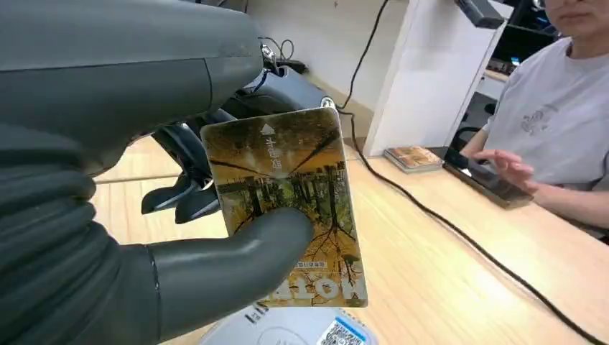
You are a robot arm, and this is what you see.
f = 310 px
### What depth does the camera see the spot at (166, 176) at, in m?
About 0.354 m.

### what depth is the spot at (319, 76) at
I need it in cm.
Looks like 84.1 cm.

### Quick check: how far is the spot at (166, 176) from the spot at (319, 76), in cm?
roughly 58.9 cm

